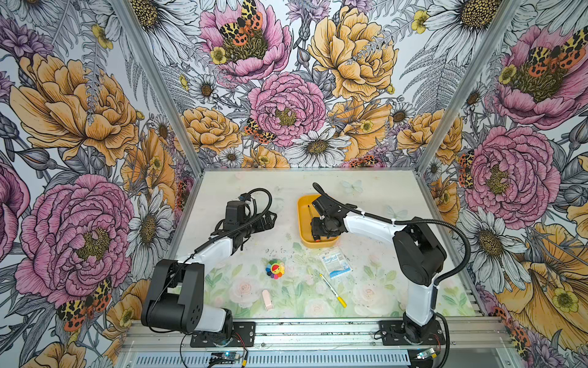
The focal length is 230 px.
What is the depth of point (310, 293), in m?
0.84
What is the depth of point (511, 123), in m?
0.74
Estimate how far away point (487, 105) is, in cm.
83.9
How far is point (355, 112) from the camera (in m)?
1.03
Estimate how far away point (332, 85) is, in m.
0.94
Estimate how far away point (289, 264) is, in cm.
90.9
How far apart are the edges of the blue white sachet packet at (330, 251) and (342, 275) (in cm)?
9.8
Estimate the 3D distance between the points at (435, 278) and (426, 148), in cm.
82.8
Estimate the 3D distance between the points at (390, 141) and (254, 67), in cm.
71.2
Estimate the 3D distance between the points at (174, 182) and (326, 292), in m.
0.80
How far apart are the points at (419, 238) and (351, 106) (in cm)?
65.7
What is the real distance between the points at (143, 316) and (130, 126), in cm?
61.9
